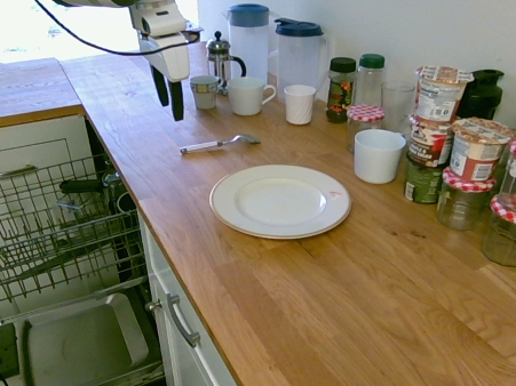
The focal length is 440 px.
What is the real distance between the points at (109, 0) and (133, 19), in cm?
10.8
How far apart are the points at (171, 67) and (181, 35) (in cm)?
5.7
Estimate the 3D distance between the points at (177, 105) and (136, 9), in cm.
18.2
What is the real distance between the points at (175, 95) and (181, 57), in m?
0.091
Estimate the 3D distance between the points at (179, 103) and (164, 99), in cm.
9.6
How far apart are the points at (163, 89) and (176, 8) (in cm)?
19.1
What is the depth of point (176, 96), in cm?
85.0
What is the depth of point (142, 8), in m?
0.763
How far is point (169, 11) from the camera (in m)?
0.768
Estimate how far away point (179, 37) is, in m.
0.764
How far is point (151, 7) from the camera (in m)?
0.762
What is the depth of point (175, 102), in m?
0.857
